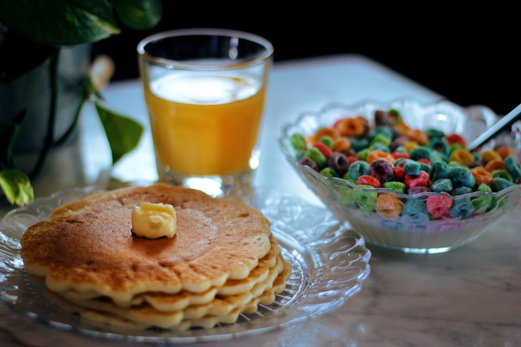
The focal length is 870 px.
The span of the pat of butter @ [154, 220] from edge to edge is 0.022 metres.
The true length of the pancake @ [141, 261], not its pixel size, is 0.121 metres.
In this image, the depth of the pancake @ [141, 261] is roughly 0.414 metres.
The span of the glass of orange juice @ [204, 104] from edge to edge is 0.074 metres.
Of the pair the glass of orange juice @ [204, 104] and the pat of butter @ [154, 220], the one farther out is the glass of orange juice.
